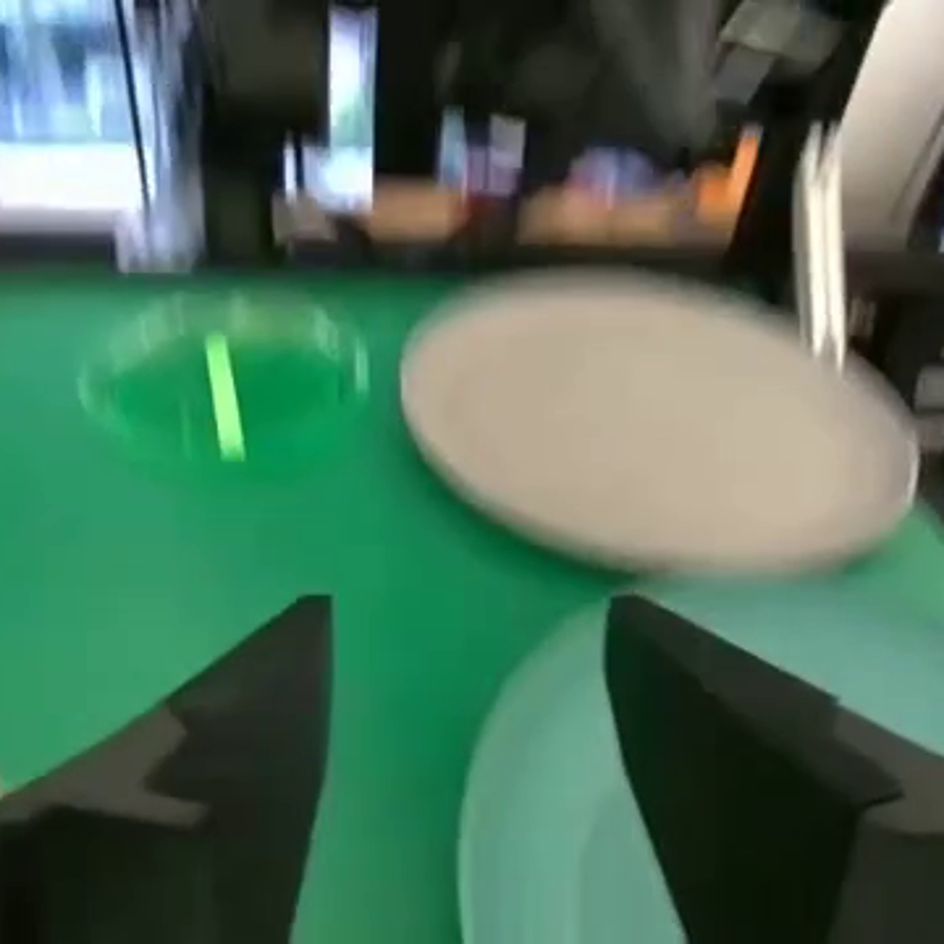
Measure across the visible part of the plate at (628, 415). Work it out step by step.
Actual span ≈ 25.5 cm
Opposite edges: (407, 420), (905, 420)
Span in the image = 905 - 407 = 498 px
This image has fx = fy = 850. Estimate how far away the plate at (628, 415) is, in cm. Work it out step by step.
Depth = focal length · actual span / span in the image = 850 · 25.5 / 498 = 43.5 cm
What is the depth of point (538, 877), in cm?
26.7
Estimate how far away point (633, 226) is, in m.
0.61
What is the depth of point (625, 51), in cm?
22.4
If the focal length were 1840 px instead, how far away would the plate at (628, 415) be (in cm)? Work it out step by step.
Depth = focal length · actual span / span in the image = 1840 · 25.5 / 498 = 94.2 cm
